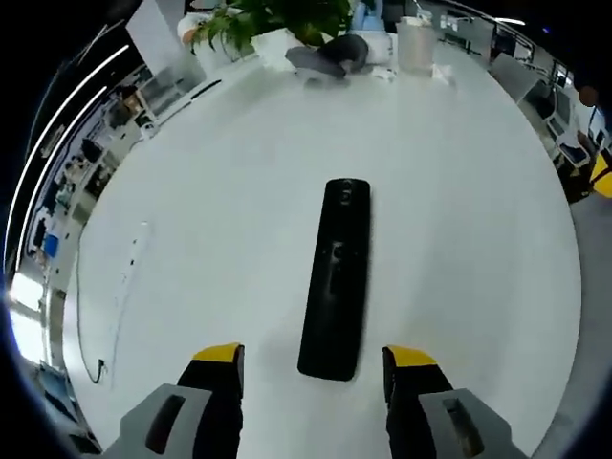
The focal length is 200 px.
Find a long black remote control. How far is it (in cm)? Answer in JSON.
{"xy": [338, 279], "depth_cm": 13.1}
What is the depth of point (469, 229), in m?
0.139
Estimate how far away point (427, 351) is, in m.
0.112
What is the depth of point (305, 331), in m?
0.126
